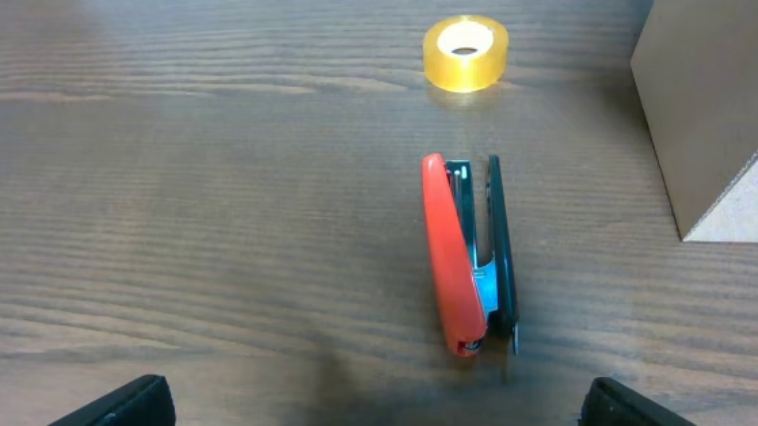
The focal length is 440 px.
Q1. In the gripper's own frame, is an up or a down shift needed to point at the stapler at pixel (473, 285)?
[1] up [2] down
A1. [2]

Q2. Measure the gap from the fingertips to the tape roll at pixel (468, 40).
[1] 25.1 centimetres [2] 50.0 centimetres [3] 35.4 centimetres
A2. [1]

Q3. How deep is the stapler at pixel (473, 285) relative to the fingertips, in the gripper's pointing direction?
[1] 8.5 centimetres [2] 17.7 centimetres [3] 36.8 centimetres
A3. [1]

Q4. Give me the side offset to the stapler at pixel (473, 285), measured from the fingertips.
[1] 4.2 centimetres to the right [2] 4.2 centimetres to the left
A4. [1]

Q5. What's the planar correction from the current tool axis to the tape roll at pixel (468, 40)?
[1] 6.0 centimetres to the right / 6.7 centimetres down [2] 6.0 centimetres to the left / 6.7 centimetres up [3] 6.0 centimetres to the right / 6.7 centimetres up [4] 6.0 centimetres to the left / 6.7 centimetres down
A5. [3]

